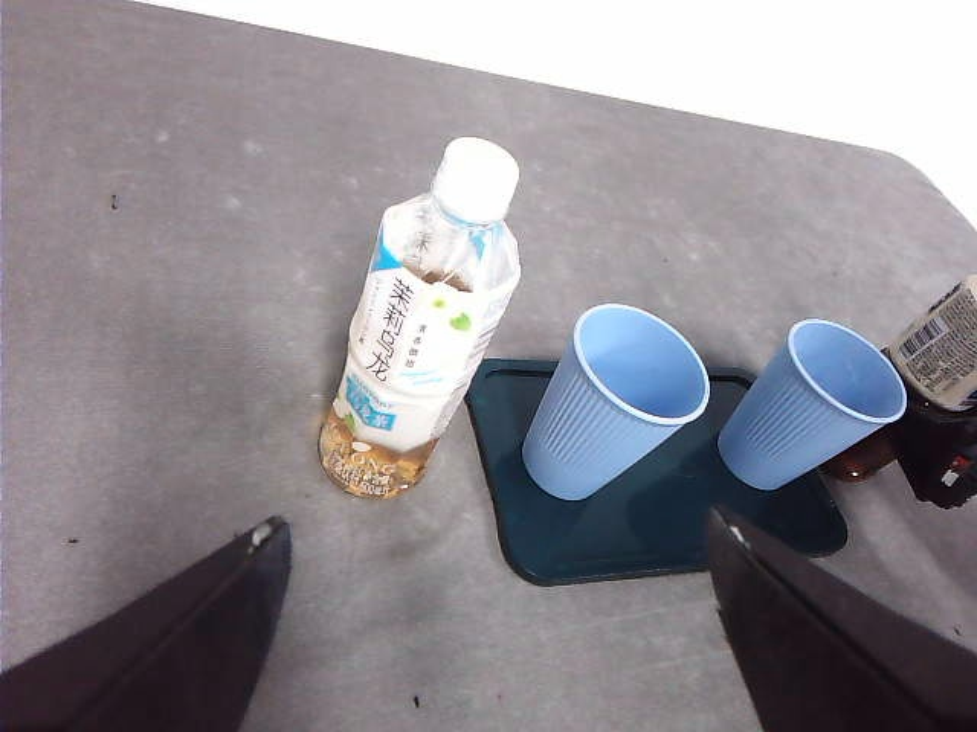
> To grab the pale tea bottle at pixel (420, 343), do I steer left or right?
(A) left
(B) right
A
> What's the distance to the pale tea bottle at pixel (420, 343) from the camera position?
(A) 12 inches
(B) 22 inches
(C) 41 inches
A
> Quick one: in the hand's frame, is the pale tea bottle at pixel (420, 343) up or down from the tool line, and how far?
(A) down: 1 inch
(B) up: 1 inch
A
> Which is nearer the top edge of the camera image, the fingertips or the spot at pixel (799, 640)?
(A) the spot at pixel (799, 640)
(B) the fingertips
B
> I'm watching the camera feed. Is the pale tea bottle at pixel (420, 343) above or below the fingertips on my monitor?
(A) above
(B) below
A
